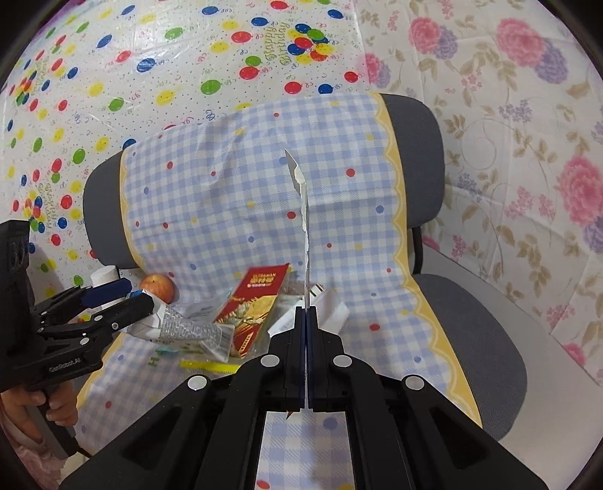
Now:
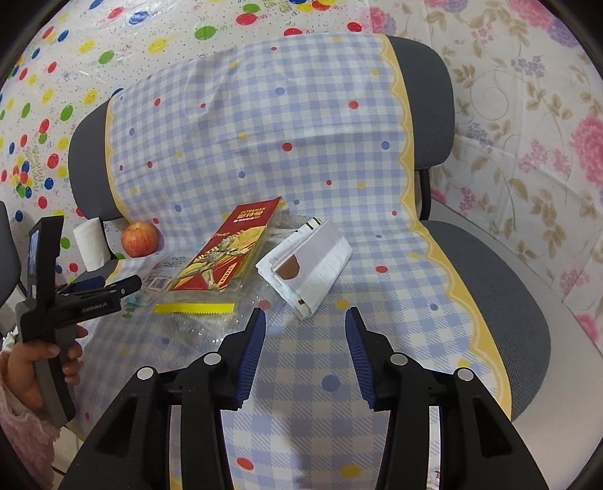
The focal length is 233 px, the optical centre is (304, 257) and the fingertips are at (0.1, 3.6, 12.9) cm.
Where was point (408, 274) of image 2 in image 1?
[398, 330]
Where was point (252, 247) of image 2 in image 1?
[266, 317]
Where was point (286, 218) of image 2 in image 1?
[292, 283]
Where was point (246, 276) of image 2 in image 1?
[261, 341]
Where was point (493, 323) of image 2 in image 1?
[470, 370]
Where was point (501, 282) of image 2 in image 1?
[481, 331]
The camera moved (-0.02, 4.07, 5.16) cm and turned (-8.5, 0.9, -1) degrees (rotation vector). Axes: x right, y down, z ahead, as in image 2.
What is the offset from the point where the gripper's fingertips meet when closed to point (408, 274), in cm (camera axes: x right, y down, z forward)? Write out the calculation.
Same point in image 1: (398, 330)
Lens distortion: too large to triangulate
Depth ≈ 26.4 cm
Right of the camera ≈ 12.8 cm
Down from the camera ≈ 2.1 cm
From the fingertips = (right, down, depth) - fingertips = (12.8, 2.1, 26.4) - (0.1, 3.6, 12.9) = (12.7, -1.5, 13.5) cm
Would the fingertips close on that exact spot? no
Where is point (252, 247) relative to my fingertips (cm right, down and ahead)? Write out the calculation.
Same point in image 1: (266, 317)
Lens distortion: small
Without the rotation = (266, 317) rotated by (8.5, -0.9, 1) degrees = (263, 281)
Parallax in y = 281 - 247 = 34 px
Pixels from centre = 281 - 257 = 24 px
Depth = (focal length · move down - pixels from centre · move ahead) / parallax = (233 · 4.07 - 24 · 5.16) / 34 = (948.31 - 123.84) / 34 = 824.47 / 34 = 24.2 cm
Right of the camera = (x - centre x) · depth / focal length = (252 - 304) · 24.2 / 233 = -5.4 cm
Down from the camera = (y - centre y) · depth / focal length = (247 - 257) · 24.2 / 233 = -1.0 cm
From the fingertips = (right, down, depth) - fingertips = (-5.4, -1.0, 24.2) - (0.1, 3.6, 12.9) = (-5.5, -4.6, 11.3) cm
Would the fingertips close on that exact spot? no
